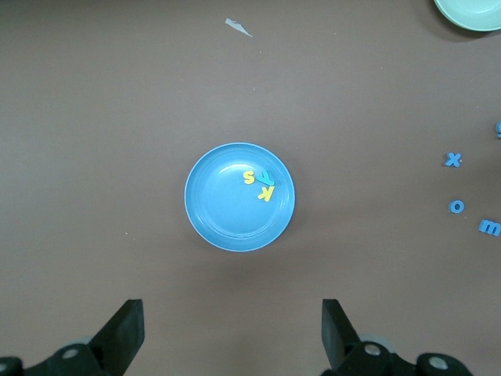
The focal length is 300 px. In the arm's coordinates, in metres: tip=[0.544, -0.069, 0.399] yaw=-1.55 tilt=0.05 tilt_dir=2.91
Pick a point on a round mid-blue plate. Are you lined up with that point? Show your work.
Round mid-blue plate: pixel (239, 189)
Where the gripper would land: (250, 194)
Gap right in the picture: about -0.021 m
Gap up in the picture: about 0.009 m
Picture right, in the arm's axes = (cos(yaw), sin(yaw)) = (cos(-1.55), sin(-1.55)) = (0.021, -1.000)
Picture up, in the arm's axes = (-sin(yaw), cos(yaw)) = (1.000, 0.021)
Move = gap right * picture right + gap up * picture up = -0.021 * (0.021, -1.000) + 0.009 * (1.000, 0.021) = (0.009, 0.021) m
Goal = tip + move = (0.544, -0.069) + (0.009, 0.021) = (0.553, -0.048) m
Distance to move = sqrt(0.009^2 + 0.021^2) = 0.023 m
Lined up (within 0.02 m)? 0.023 >= 0.02, so no
